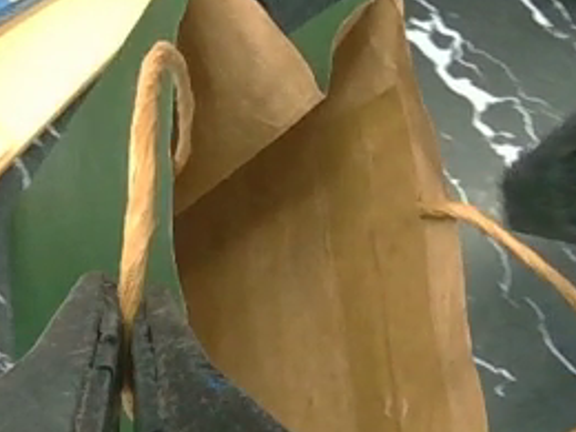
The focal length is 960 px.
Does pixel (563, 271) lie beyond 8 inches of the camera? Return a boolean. True
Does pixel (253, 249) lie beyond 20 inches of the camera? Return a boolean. False
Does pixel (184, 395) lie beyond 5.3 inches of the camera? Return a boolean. False
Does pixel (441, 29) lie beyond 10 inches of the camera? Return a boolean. True
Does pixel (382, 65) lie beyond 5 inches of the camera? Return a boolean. True
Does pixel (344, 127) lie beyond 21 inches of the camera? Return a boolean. False
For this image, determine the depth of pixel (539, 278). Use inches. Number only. 18.1
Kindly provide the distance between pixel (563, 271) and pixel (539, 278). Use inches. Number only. 0.4
